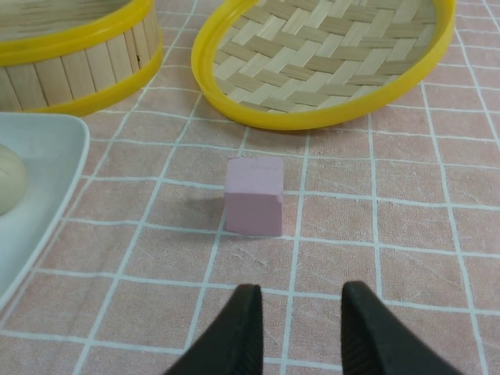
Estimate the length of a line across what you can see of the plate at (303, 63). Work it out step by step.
True size ~ 20.2 cm
Edge pixels: (191, 65), (435, 65)
Size in pixels = 435 - 191 = 244 px
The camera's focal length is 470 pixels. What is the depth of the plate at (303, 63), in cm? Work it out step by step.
Depth = focal length * true size / size in pixels = 470 * 20.2 / 244 = 38.9 cm
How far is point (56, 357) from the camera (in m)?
0.230
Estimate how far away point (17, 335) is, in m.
0.239
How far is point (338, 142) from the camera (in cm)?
36.0
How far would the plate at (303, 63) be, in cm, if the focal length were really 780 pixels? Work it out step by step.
Depth = focal length * true size / size in pixels = 780 * 20.2 / 244 = 64.6 cm
